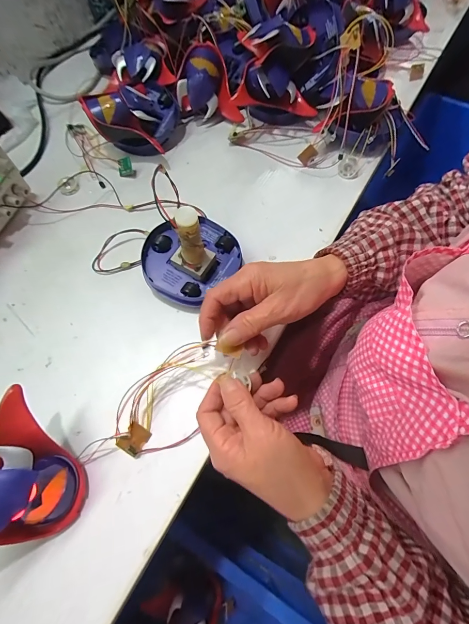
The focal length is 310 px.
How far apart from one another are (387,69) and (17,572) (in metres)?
0.80

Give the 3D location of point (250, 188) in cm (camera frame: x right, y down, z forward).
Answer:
(2.2, -17.2, 43.2)

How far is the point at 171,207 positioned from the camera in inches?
16.40

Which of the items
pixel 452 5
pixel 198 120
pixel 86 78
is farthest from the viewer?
pixel 452 5

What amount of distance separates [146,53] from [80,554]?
607 millimetres

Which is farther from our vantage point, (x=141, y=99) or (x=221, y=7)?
(x=221, y=7)

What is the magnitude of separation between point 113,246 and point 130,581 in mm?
337

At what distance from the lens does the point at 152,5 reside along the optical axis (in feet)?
1.60

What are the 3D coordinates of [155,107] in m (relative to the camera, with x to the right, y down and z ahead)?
(-0.116, -0.300, 0.453)

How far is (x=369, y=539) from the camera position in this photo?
0.687 feet

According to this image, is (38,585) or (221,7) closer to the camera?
(38,585)

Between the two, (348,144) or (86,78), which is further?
(86,78)

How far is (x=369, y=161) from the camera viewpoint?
44.6 cm

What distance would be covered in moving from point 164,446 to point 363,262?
252 millimetres

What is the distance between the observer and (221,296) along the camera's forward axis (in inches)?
10.71

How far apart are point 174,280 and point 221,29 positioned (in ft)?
1.47

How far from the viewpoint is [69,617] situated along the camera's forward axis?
24.6cm

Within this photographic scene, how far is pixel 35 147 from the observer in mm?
479

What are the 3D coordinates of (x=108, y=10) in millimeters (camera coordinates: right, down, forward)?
(-219, -526, 541)

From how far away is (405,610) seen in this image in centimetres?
19.0

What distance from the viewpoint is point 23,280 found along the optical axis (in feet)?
1.21

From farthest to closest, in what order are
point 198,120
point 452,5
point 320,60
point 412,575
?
1. point 452,5
2. point 198,120
3. point 320,60
4. point 412,575

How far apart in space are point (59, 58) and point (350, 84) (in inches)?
20.13
